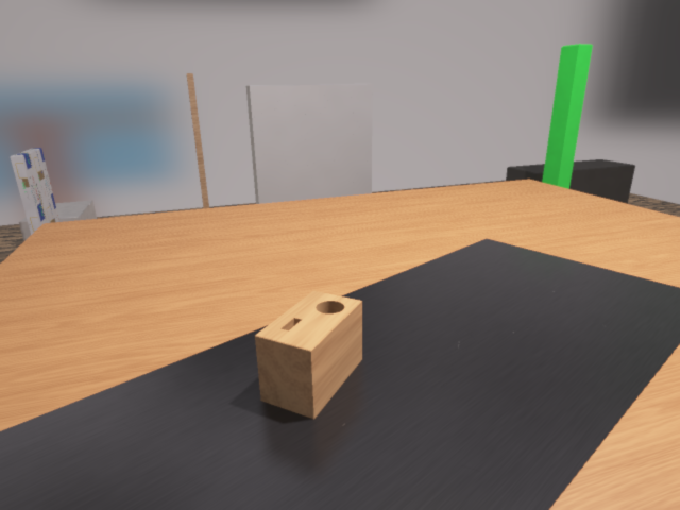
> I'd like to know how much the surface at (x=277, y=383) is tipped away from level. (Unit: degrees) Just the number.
90
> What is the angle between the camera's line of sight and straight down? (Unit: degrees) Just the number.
70
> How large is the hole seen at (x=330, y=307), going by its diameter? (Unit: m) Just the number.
0.022
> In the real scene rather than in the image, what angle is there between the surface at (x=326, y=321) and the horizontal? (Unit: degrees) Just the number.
0
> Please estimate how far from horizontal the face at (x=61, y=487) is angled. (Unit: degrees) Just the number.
0
